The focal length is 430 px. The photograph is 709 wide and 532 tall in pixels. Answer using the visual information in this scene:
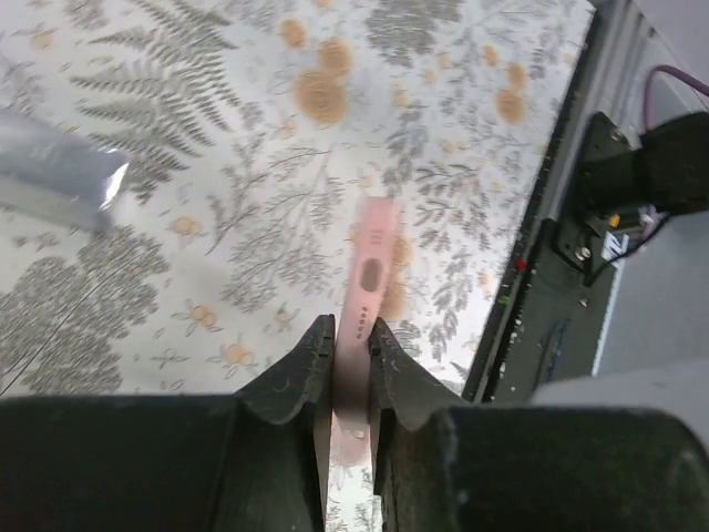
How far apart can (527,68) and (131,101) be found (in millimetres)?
407

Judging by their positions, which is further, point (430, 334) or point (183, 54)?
point (430, 334)

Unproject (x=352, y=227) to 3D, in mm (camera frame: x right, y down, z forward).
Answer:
(-3, -34, 352)

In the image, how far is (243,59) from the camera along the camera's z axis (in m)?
0.326

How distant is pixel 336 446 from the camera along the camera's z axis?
32.1 cm

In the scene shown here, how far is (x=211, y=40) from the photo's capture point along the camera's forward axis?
0.316 meters

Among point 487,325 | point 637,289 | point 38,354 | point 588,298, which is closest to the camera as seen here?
point 38,354

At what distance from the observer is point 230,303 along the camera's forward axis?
0.301m

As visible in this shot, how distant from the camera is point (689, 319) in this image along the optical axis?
564 millimetres

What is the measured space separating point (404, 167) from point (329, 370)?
0.306 metres

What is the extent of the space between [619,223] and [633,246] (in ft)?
0.111

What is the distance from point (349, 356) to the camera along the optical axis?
0.392 feet

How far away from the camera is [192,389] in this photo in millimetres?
283

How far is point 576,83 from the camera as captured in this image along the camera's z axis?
0.519 metres

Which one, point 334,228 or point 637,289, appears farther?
point 637,289

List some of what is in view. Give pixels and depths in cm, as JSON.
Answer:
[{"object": "pink phone case", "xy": [371, 277], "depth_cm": 12.9}, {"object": "black base plate", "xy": [542, 334], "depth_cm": 43.7}]

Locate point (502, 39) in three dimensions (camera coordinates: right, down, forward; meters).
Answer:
(0.158, -0.250, 0.463)

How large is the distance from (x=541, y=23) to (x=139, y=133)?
1.514ft
